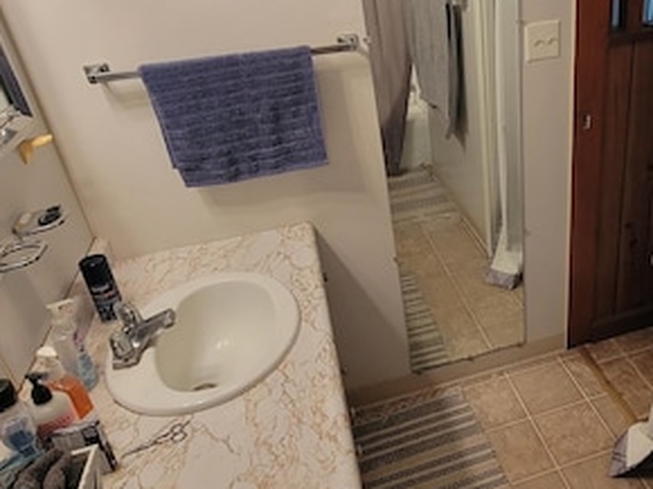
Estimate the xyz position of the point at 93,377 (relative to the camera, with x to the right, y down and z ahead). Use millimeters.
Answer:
(-406, 244, 1244)

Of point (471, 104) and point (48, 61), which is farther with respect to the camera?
point (471, 104)

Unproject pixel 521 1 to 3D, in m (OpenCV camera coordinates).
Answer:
(0.52, -0.65, 1.43)

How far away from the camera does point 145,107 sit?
4.97 ft

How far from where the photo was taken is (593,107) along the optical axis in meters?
1.56

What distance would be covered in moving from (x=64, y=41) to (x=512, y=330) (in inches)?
62.9

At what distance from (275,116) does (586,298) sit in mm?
1257

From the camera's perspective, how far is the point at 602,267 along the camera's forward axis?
1883mm

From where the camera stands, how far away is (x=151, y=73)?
4.64 feet

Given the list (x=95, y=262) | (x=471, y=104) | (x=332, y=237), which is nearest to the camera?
(x=95, y=262)

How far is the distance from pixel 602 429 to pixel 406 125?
1767mm

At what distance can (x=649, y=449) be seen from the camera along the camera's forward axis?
1509mm

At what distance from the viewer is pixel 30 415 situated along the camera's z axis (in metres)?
1.04

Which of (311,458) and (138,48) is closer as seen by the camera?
(311,458)

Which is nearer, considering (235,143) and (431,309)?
(235,143)

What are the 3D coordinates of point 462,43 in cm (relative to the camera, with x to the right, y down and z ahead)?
(53, -77, 212)

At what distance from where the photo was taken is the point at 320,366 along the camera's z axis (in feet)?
3.73

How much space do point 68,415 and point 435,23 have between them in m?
1.85

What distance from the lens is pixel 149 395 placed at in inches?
45.6

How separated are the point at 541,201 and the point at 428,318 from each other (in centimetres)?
75

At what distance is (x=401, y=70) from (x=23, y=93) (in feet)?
5.94

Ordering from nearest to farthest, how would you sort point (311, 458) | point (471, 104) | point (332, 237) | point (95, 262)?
point (311, 458), point (95, 262), point (332, 237), point (471, 104)

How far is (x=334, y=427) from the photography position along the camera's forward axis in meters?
0.99
